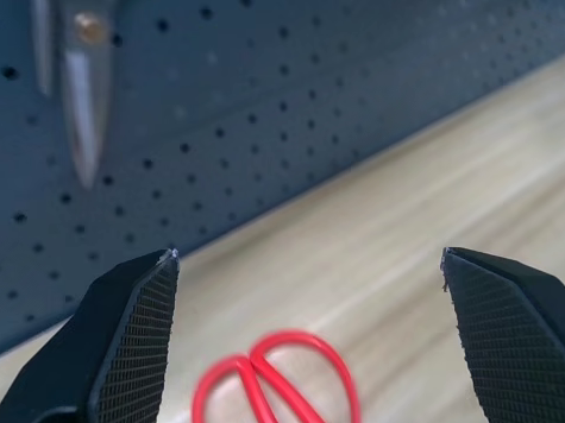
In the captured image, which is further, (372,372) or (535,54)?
(535,54)

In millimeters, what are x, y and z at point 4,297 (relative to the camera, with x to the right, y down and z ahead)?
(-158, 49, 262)

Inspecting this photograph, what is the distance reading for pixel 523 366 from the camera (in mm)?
75

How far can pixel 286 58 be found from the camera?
0.891 ft

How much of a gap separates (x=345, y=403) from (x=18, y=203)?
19.9cm

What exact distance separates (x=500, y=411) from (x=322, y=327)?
0.204 metres

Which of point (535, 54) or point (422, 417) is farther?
point (535, 54)

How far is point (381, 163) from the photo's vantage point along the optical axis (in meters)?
0.384

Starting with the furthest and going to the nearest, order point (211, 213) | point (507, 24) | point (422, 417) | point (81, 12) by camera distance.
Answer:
point (507, 24) → point (211, 213) → point (422, 417) → point (81, 12)

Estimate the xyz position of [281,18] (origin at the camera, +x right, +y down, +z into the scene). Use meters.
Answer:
(-0.001, -0.103, 0.252)

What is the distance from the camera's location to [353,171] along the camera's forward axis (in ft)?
1.238

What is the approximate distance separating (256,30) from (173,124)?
66 millimetres

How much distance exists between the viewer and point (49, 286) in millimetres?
275

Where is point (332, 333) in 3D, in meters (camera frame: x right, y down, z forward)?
(0.030, 0.073, 0.280)

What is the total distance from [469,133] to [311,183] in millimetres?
158

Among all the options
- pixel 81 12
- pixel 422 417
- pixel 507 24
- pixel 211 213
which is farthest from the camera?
pixel 507 24

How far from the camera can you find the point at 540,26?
1.434 ft

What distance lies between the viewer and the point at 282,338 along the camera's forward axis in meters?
0.276

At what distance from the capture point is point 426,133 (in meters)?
0.412

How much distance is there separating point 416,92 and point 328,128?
0.091 metres

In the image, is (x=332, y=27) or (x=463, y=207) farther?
(x=463, y=207)

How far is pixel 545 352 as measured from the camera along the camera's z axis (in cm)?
6.9

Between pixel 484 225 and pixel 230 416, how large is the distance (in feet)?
0.717
